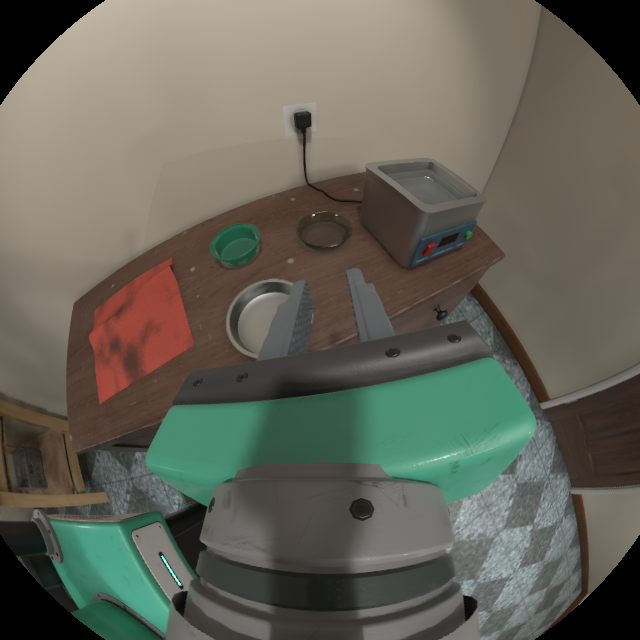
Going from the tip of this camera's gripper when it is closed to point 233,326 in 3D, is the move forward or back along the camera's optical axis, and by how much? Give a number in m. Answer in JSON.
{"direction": "forward", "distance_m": 0.151}

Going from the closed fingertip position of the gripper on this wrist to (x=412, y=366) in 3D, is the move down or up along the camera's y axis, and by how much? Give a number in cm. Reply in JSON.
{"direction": "down", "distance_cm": 3.8}

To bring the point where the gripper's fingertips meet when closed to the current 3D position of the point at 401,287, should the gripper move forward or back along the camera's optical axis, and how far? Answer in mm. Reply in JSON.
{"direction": "forward", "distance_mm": 197}

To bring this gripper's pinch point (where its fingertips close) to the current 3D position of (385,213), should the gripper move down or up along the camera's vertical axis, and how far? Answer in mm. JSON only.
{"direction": "up", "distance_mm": 158}

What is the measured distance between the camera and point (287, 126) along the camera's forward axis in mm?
389

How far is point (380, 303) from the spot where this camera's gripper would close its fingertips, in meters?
0.073

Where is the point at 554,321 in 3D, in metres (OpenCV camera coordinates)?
(1.223, 0.008, 0.769)

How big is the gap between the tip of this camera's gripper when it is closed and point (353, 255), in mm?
255

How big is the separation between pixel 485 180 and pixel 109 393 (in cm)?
160.9

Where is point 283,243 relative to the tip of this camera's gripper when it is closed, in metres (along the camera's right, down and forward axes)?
(-0.079, -0.124, 0.249)

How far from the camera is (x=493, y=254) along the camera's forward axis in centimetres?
42.4

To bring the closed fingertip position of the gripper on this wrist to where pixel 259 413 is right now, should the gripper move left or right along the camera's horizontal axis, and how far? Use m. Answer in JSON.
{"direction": "left", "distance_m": 0.024}

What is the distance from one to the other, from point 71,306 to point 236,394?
2.642 ft

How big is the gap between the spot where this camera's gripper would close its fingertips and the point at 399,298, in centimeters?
22.5

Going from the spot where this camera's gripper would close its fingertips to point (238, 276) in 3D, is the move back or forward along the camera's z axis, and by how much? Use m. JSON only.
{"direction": "forward", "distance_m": 0.215}

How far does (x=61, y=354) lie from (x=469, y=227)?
4.347 feet

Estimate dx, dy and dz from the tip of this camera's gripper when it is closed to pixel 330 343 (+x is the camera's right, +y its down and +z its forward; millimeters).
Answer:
(8, 60, 154)

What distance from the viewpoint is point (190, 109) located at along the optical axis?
26.1 cm

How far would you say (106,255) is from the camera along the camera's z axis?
0.398 meters

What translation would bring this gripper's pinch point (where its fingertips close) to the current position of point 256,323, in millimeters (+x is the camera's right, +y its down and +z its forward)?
(-106, 31, 169)
